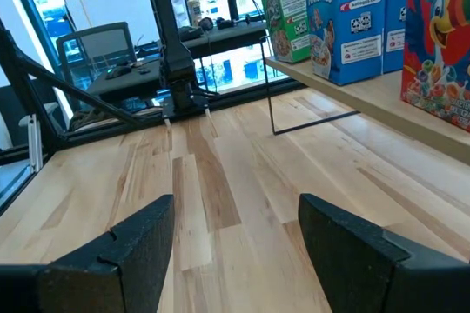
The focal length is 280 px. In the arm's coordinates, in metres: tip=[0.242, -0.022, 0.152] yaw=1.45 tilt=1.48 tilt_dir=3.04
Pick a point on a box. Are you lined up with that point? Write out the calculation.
Box: pixel (345, 22)
Going straight down, the gripper lands: below the picture
Error right in the picture: about 0.115 m
Error up in the picture: about 0.184 m
Picture right, in the arm's axes = (cos(yaw), sin(yaw)) = (cos(1.45), sin(1.45)) = (0.121, 0.993)
Picture up, in the arm's axes = (-sin(yaw), cos(yaw)) = (-0.993, 0.121)
Move = error right * picture right + error up * picture up = 0.115 * (0.121, 0.993) + 0.184 * (-0.993, 0.121) = (-0.169, 0.136) m
Target = tip + move = (0.242, -0.022) + (-0.169, 0.136) = (0.073, 0.114) m
Length of the move = sqrt((-0.169)^2 + 0.136^2) = 0.217 m
Lined up (within 0.02 m)? 0.217 >= 0.02, so no
